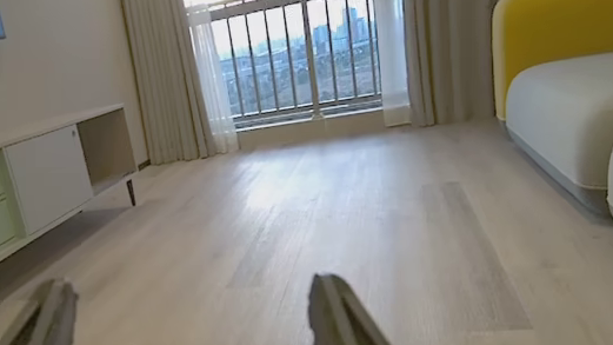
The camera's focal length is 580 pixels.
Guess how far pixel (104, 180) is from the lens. 2.48 meters
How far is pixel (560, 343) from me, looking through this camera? 1.21 meters
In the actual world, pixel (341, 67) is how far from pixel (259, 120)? 0.62 meters
